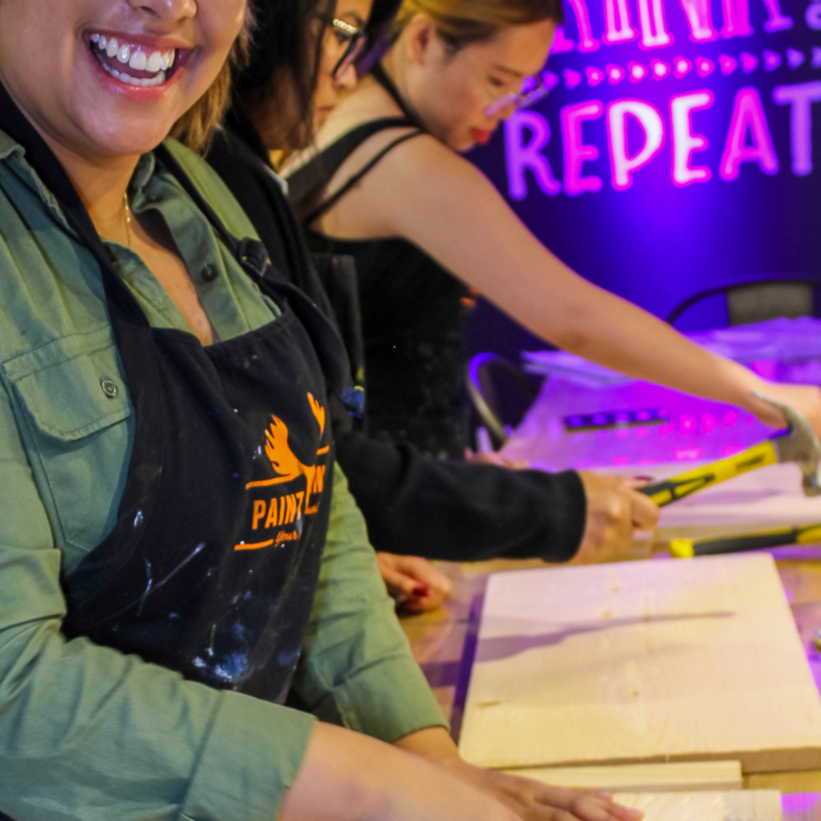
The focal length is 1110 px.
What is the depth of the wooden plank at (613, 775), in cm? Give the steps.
Edge pixels: (512, 772), (741, 765)
Physical size ≈ 18.9 cm
Apparent size = √((741 - 512)² + (772 - 765)²) = 229 px
Distance from the camera = focal length · physical size / apparent size = 1110 · 18.9 / 229 = 91.6 cm
